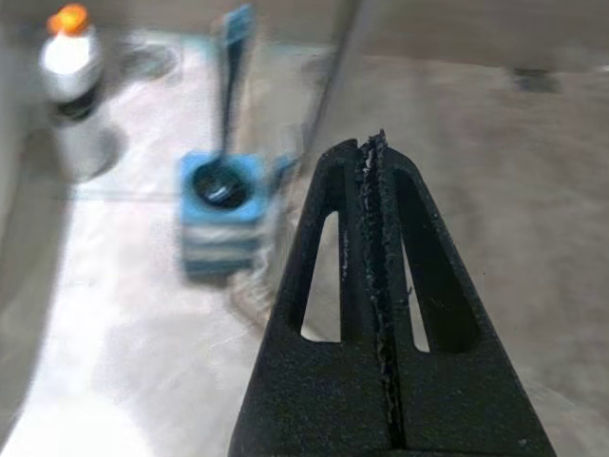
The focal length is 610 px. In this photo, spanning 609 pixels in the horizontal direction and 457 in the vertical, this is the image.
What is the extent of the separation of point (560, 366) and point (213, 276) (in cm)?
45.2

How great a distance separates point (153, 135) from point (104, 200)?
0.434 ft

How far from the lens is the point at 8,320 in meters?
0.719

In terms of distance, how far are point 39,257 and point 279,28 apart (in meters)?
0.508

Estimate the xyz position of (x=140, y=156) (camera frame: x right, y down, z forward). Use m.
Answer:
(-0.240, -0.107, 0.879)

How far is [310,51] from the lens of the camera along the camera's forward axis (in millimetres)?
1007

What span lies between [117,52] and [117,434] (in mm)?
587

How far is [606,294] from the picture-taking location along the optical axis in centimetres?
83.9

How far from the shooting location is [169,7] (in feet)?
3.210

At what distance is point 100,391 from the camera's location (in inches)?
27.64

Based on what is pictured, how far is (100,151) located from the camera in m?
0.800

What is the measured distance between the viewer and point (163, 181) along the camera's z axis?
869 millimetres

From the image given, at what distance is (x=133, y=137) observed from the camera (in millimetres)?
890

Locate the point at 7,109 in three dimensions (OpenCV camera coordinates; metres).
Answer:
(-0.389, -0.156, 0.783)

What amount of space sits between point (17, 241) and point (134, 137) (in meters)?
0.224

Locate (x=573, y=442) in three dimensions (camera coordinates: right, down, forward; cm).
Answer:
(31.2, 24.8, 72.7)

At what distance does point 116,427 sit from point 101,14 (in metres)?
0.641

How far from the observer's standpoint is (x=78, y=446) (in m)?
0.665
